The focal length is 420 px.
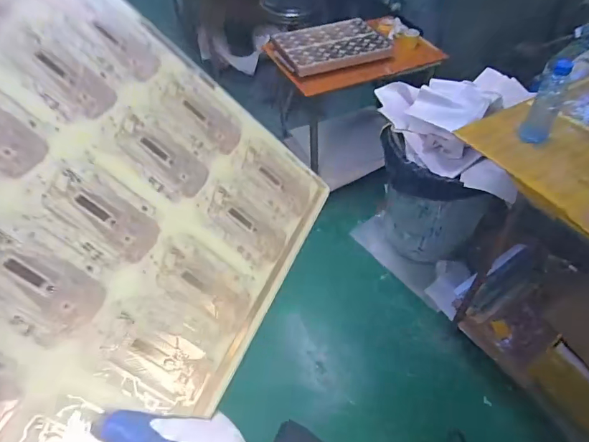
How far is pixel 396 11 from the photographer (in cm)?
189.0

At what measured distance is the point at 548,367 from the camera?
1.235m

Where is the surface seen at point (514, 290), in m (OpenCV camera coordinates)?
(0.796, 0.252, 1.443)

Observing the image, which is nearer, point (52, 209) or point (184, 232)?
point (52, 209)

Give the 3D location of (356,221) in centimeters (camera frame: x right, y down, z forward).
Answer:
(28.8, 0.6, 189.9)

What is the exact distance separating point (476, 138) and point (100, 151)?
44.14 inches

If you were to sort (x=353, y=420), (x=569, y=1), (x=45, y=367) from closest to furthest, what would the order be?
(x=45, y=367), (x=353, y=420), (x=569, y=1)

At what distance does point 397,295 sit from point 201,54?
74.94 inches

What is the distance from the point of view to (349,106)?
6.675 feet

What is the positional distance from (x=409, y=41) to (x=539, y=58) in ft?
1.657

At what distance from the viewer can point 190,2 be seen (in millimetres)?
2528

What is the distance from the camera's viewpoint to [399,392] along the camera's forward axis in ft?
4.697

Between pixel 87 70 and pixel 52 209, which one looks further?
pixel 87 70

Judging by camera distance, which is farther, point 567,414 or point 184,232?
point 567,414

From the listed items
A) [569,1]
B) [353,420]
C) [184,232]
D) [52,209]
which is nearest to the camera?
[52,209]

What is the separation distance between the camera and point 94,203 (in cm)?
28.0

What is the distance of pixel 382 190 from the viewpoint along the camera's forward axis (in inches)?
72.72

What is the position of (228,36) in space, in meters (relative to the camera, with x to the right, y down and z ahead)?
(-0.384, -1.099, 2.623)

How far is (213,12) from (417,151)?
169.1cm

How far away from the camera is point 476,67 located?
1782 mm

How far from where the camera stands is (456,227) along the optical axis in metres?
1.698

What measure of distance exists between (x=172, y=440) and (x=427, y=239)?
1561 millimetres

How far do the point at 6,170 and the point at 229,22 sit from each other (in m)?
2.581
